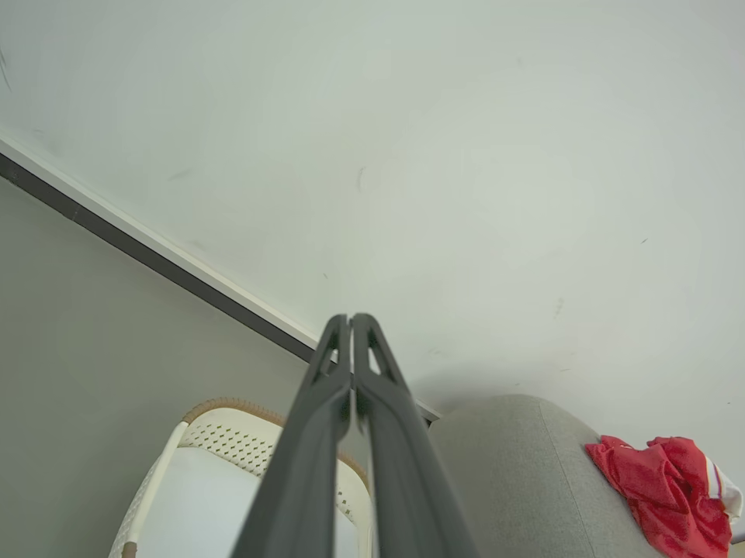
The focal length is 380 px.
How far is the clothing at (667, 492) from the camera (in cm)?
50.7
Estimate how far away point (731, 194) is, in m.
0.536
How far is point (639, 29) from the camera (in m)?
0.429
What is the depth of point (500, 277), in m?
0.657
